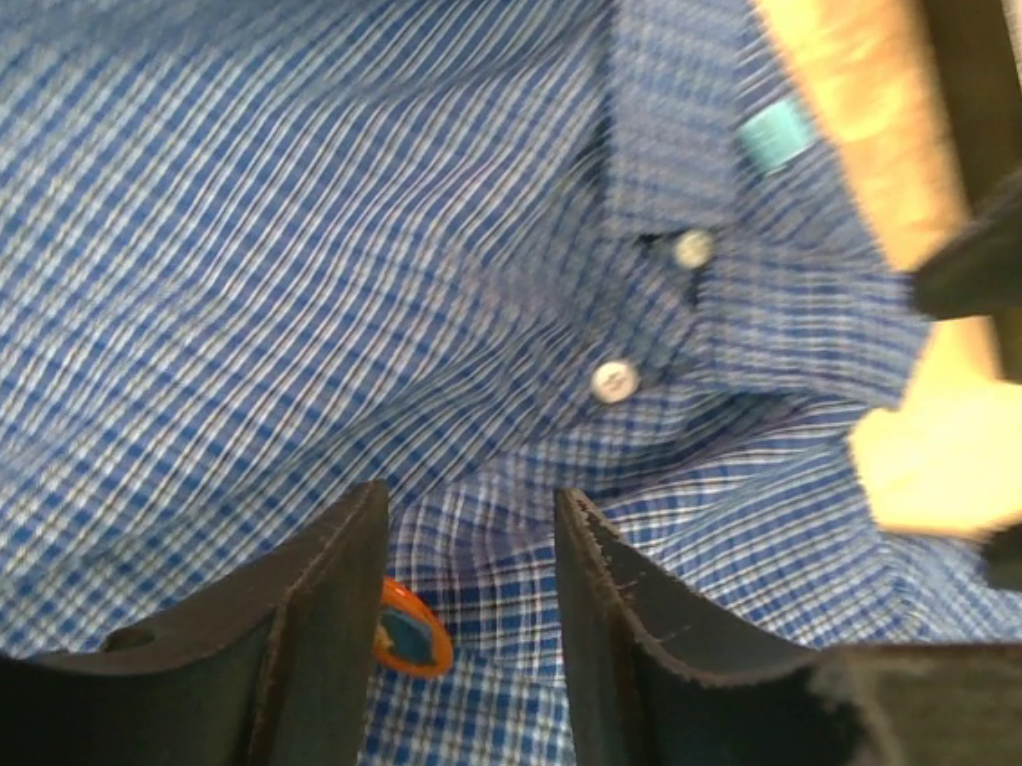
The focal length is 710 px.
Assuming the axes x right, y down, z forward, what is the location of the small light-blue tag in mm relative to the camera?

93, -87, 240

